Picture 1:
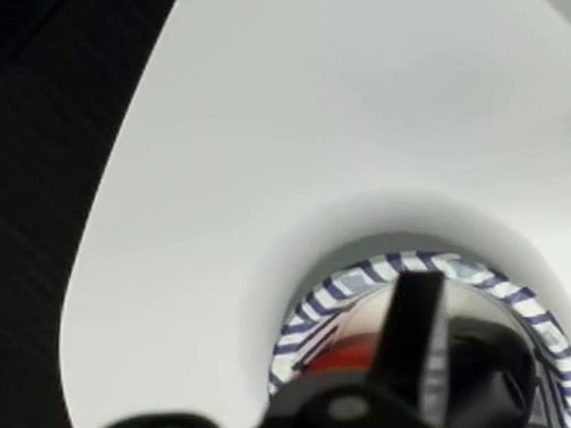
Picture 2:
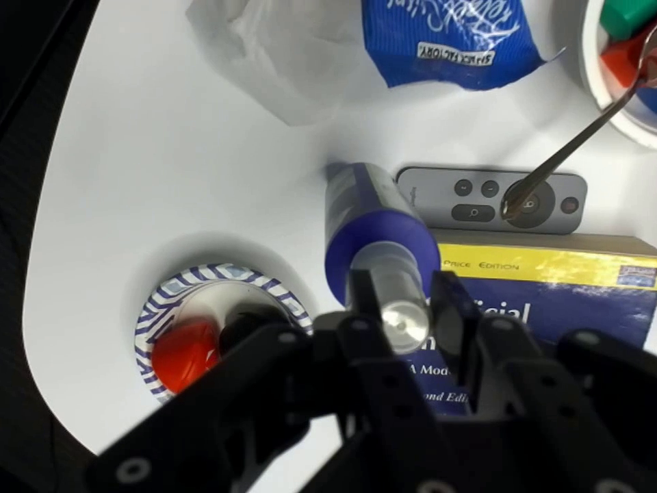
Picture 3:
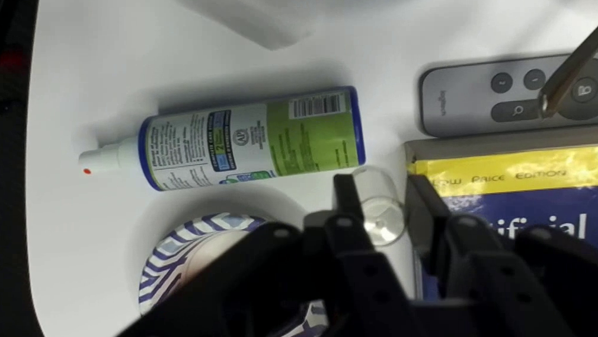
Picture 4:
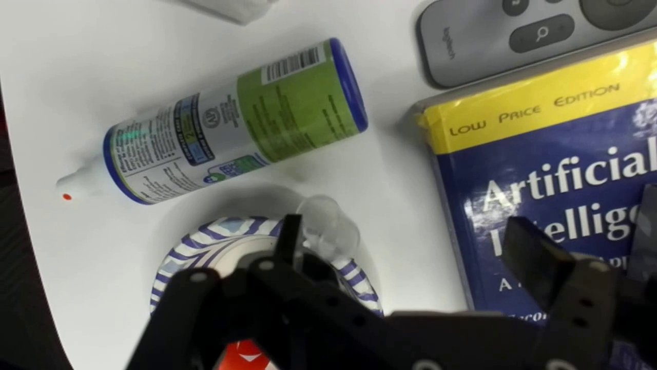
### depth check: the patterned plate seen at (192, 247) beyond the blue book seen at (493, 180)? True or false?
True

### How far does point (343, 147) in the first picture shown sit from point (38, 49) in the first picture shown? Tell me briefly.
Close to 984 millimetres.

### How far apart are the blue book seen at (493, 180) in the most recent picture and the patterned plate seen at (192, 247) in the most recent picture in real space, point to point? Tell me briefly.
That's roughly 172 millimetres.

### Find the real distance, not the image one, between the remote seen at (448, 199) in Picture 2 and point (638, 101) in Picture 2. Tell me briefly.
Around 137 millimetres, point to point.

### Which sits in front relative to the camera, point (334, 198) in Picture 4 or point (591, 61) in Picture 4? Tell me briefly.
Point (591, 61) in Picture 4, it seems.

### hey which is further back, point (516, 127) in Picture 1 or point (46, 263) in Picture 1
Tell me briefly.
Probably point (46, 263) in Picture 1.

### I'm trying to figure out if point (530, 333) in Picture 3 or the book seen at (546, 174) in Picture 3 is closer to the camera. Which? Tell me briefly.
Point (530, 333) in Picture 3 is nearer.

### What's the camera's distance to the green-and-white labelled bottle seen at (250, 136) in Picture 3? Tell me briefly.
255 millimetres from the camera.

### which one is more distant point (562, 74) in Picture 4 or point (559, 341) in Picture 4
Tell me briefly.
Point (562, 74) in Picture 4, it's more distant.

